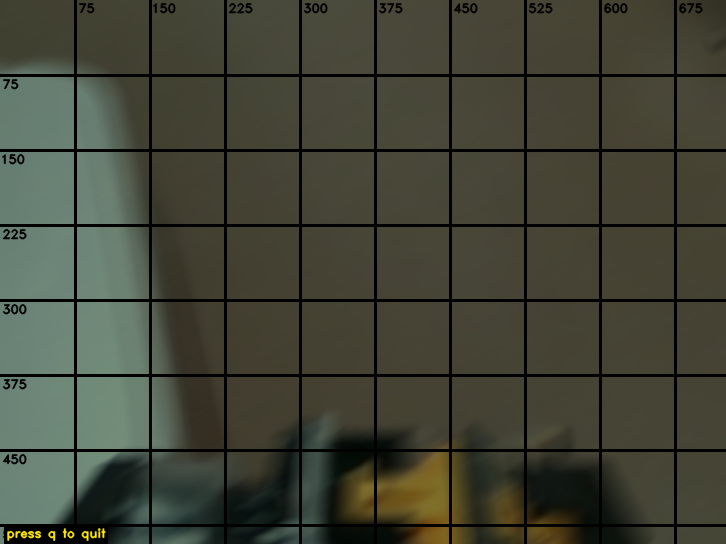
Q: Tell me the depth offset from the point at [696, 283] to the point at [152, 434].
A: -13.7 cm.
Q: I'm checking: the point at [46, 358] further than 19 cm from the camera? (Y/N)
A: Y.
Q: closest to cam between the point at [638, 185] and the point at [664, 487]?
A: The point at [664, 487].
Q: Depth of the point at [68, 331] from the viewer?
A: 43.4 cm.
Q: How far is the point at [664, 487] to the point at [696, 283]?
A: 12.4 cm.
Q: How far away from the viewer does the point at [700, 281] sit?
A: 53.1 cm.
